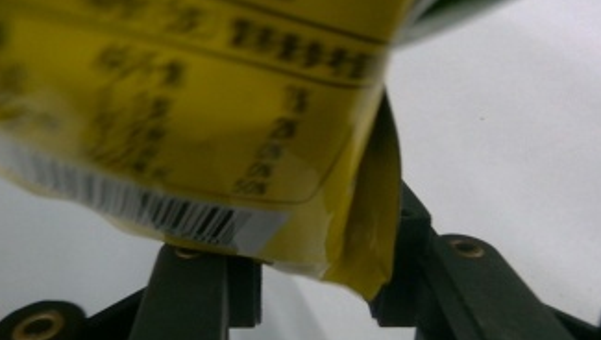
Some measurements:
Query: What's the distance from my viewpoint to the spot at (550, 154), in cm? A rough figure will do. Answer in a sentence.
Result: The depth of the spot at (550, 154) is 19 centimeters.
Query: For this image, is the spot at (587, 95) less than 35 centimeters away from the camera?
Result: yes
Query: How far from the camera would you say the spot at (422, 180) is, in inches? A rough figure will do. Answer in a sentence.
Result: From the viewpoint of this photo, the spot at (422, 180) is 7 inches away.
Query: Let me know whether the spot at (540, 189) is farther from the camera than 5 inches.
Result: yes
